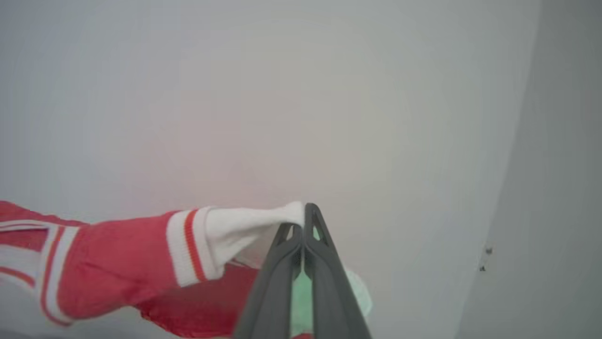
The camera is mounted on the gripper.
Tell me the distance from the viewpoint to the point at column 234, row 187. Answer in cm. From where the picture was taken, the point at column 234, row 187 is about 33.1 centimetres away.
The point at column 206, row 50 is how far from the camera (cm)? The distance between the lens and the point at column 206, row 50 is 29.8 centimetres.
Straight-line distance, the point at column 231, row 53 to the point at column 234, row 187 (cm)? The distance from the point at column 231, row 53 to the point at column 234, row 187 is 17.8 centimetres.
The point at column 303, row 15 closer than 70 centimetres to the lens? yep
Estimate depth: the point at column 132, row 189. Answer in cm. The estimated depth of the point at column 132, row 189 from the camera is 33.9 centimetres.
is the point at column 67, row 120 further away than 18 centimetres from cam yep
